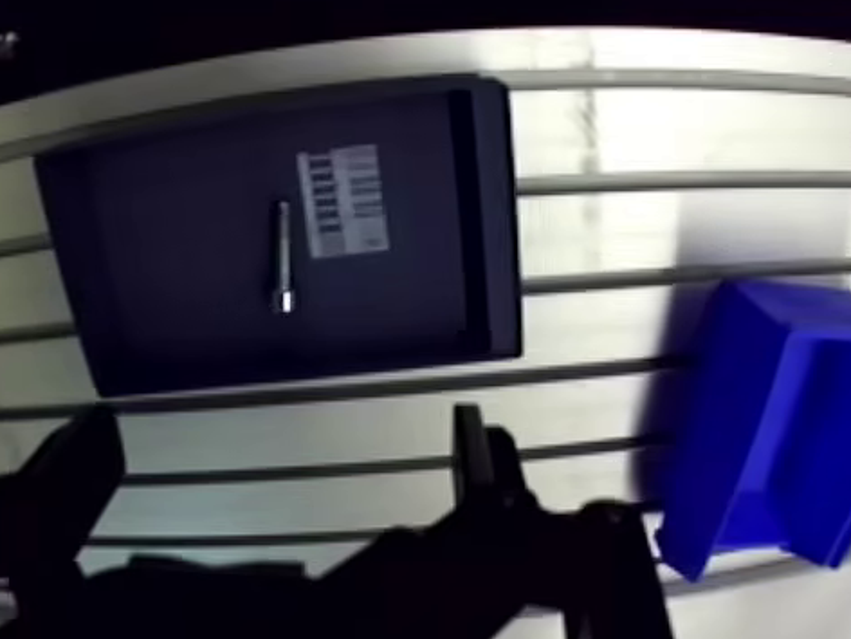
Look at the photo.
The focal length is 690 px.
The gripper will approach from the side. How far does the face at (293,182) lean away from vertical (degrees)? 89 deg
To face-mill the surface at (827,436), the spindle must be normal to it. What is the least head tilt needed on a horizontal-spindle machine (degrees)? 7 deg
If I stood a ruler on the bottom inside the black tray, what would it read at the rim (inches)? 0.9 in
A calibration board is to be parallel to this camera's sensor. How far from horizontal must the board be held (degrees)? 25 deg
